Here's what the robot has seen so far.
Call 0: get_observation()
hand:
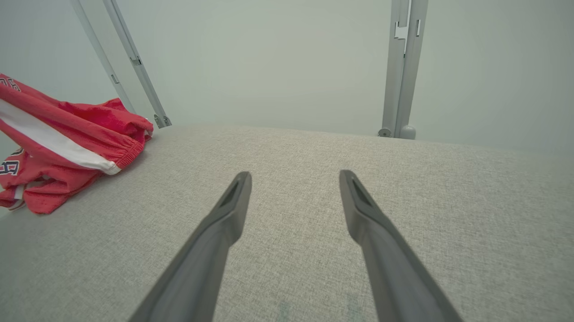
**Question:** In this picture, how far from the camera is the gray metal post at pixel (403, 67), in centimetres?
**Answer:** 53.7

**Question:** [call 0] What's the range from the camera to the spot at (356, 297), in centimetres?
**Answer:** 15.5

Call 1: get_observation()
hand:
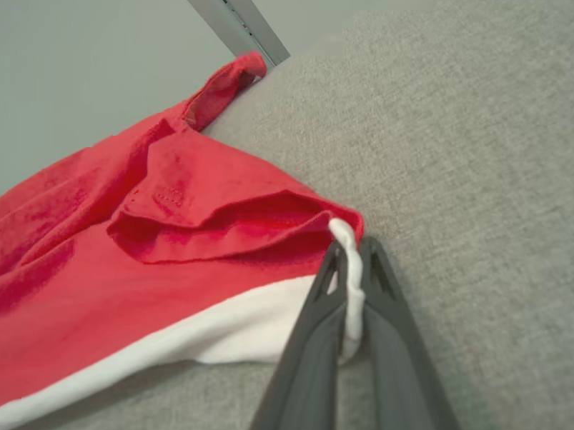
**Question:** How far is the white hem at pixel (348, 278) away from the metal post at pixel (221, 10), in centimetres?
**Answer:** 54.3

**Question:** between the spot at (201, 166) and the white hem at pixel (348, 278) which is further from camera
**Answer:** spot at (201, 166)

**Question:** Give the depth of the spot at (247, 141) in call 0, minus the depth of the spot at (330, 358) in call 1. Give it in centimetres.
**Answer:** 32.4

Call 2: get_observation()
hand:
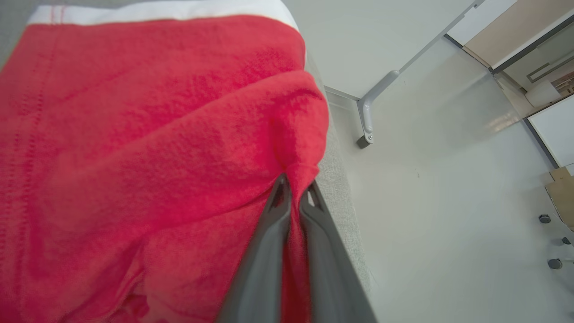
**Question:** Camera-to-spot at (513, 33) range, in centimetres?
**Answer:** 246.6

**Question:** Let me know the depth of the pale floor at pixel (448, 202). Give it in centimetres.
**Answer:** 105.7

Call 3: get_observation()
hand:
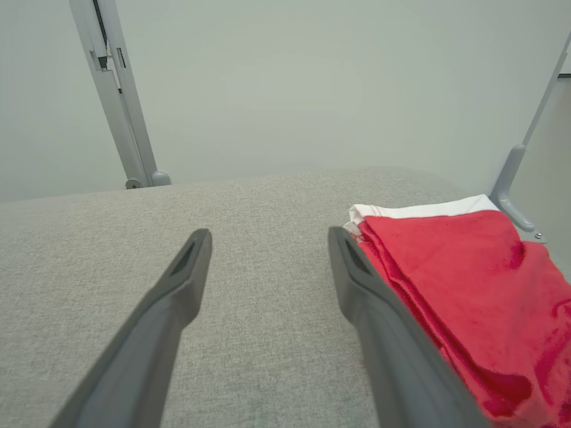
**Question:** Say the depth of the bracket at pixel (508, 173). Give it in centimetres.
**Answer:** 82.5

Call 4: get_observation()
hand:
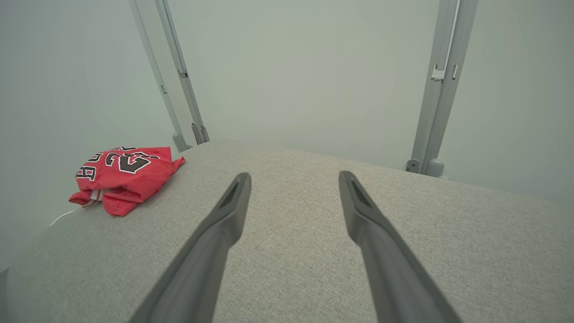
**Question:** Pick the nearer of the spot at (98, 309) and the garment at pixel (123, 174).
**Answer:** spot at (98, 309)

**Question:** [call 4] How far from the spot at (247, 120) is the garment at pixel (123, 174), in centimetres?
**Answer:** 62.5

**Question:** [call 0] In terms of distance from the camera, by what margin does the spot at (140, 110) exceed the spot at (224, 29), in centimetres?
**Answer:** 28.0

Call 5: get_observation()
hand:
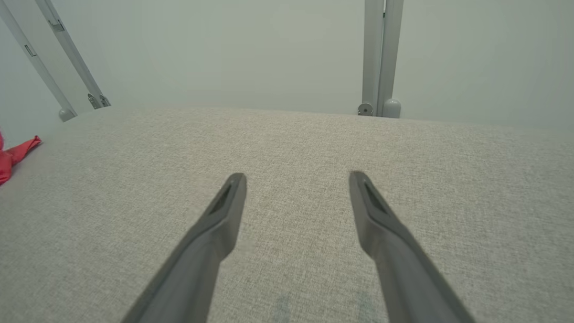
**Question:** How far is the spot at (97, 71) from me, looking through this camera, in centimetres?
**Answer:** 91.2

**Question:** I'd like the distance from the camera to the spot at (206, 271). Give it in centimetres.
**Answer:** 7.0

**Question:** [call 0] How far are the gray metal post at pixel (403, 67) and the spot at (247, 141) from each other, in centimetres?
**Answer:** 42.9

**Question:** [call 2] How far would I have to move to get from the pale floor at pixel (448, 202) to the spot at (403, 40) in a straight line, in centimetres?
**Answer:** 80.9

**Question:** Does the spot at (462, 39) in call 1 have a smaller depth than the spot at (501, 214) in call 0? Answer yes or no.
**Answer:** Yes.

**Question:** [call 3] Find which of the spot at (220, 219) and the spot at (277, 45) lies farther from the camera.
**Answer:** spot at (277, 45)

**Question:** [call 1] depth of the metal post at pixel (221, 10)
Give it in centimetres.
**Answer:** 52.0

